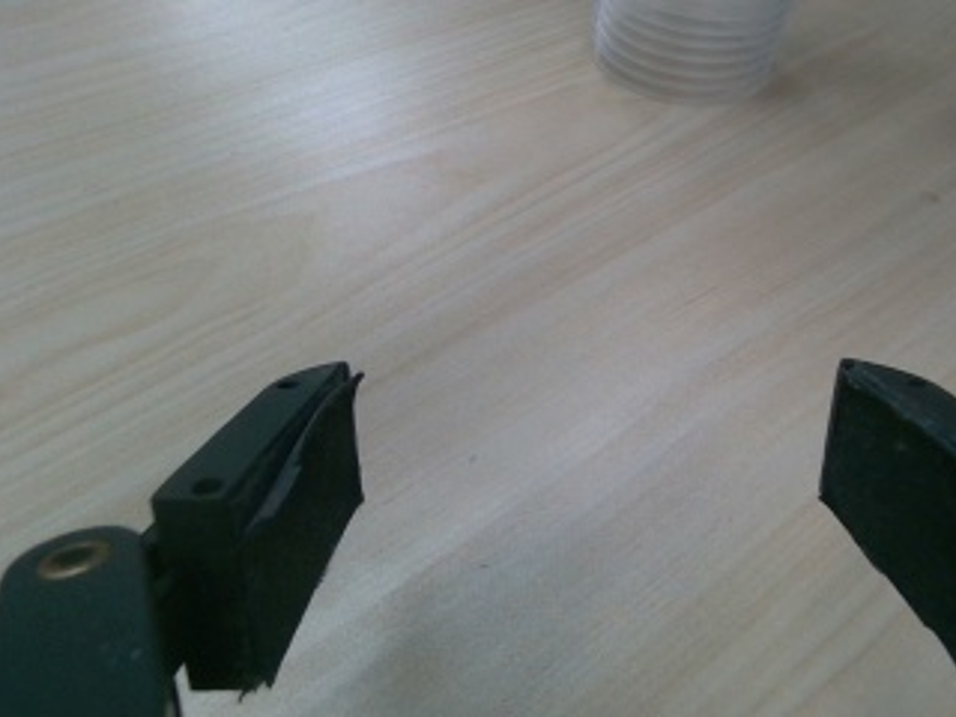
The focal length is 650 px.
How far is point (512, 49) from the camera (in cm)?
25.0
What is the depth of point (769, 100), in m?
0.239
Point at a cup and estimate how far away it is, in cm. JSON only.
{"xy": [679, 49], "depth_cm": 22.0}
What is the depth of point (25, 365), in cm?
16.0
